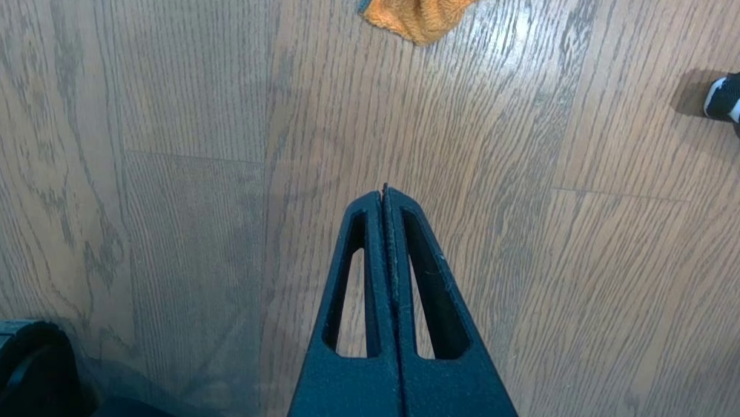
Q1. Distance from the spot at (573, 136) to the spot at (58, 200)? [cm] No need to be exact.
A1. 45cm

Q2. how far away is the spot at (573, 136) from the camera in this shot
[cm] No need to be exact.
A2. 41cm

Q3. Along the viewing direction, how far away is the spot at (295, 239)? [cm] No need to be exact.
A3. 43cm

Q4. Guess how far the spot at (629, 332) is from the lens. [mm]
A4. 466mm

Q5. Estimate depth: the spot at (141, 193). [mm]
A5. 420mm

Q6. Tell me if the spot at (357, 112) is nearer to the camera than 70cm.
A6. Yep

